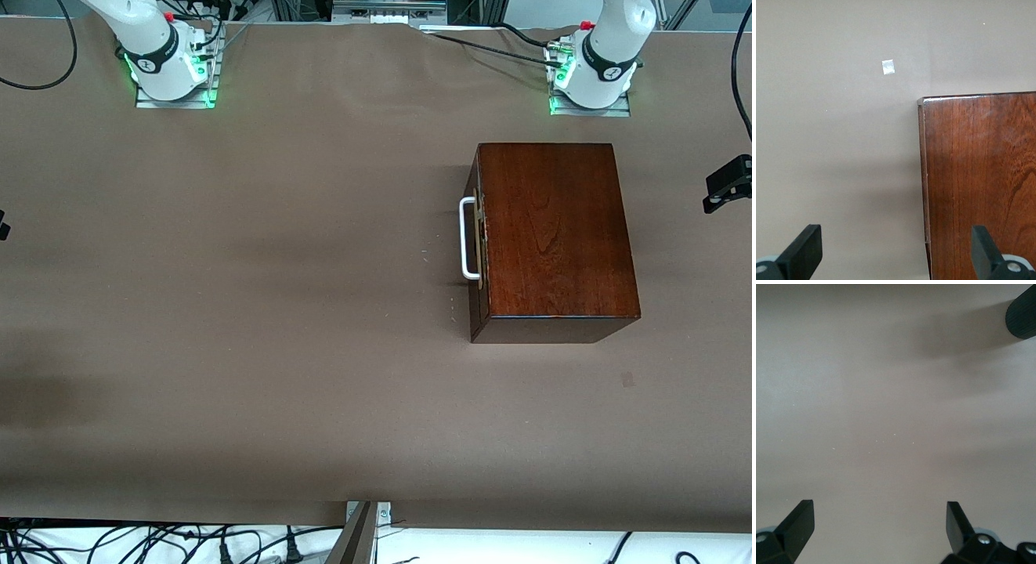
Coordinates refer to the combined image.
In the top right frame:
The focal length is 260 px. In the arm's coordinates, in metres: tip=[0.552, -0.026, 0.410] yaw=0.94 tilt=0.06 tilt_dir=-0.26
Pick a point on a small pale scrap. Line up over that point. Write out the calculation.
Small pale scrap: at (888, 67)
Where the gripper would land: (904, 138)
Error right in the picture ≈ -0.031 m
Error up in the picture ≈ 0.157 m
Picture right, in the arm's axes = (cos(yaw), sin(yaw)) = (cos(0.94), sin(0.94)) = (0.590, 0.808)
Picture up, in the arm's axes = (-sin(yaw), cos(yaw)) = (-0.808, 0.590)
Move = error right × picture right + error up × picture up = -0.031 × (0.590, 0.808) + 0.157 × (-0.808, 0.590) = (-0.145, 0.068) m
Target = tip + move = (0.552, -0.026) + (-0.145, 0.068) = (0.407, 0.042) m
Distance to move = √((-0.145)² + 0.068²) = 0.160 m
Lined up before moving (within 0.02 m)? 0.160 ≥ 0.02, so no
